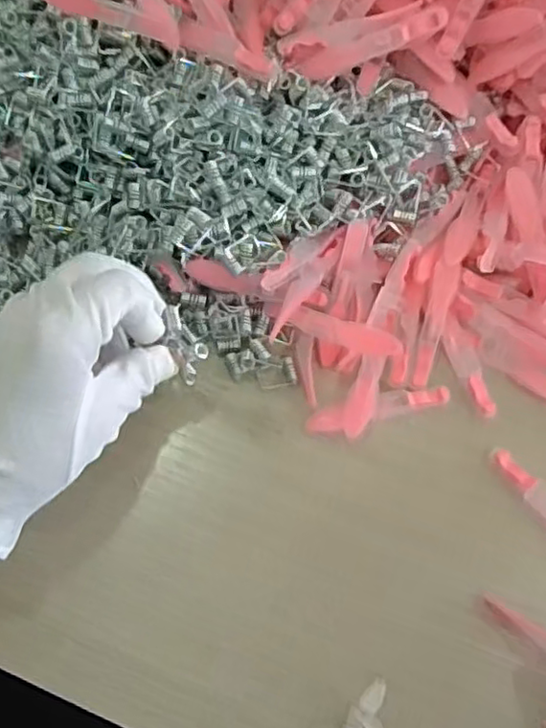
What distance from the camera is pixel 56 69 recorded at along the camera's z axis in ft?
1.173

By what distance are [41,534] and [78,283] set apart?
0.127m

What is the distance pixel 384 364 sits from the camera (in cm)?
34.3

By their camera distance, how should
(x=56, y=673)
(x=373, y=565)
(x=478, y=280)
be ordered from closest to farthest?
1. (x=56, y=673)
2. (x=373, y=565)
3. (x=478, y=280)

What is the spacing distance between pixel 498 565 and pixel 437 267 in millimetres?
156

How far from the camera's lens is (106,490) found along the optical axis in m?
0.317

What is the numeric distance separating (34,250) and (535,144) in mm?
284

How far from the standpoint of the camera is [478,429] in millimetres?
342

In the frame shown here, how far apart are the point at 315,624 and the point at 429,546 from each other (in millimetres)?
68

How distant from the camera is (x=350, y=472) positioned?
0.334 metres

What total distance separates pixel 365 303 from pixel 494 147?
0.119 metres

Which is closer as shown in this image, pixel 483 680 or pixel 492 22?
pixel 483 680

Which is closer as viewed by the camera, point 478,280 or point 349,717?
point 349,717

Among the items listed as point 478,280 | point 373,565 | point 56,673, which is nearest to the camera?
point 56,673

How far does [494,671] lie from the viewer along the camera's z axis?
0.295 metres

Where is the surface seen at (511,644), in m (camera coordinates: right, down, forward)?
(0.110, 0.130, 0.301)

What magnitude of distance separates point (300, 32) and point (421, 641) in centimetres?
32.1

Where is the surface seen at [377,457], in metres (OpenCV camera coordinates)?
(0.054, 0.049, 0.337)

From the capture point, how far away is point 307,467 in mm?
334

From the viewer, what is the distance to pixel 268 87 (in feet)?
1.173

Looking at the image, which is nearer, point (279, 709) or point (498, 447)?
point (279, 709)

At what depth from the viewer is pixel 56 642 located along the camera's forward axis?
286 mm

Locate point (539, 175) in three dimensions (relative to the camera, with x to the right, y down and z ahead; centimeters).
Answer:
(14.2, -10.0, 36.1)
